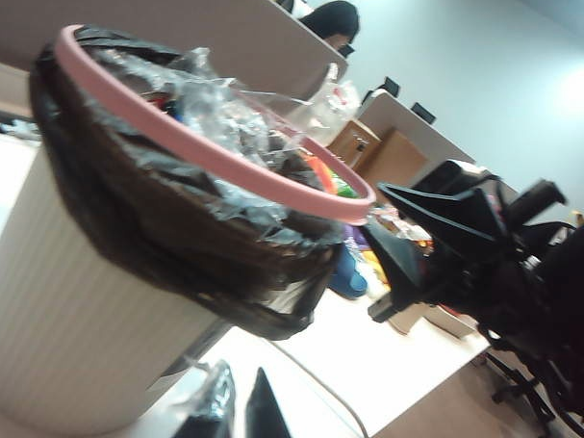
[INFO] the black garbage bag at 157,216 separation from fingertips: 6 inches
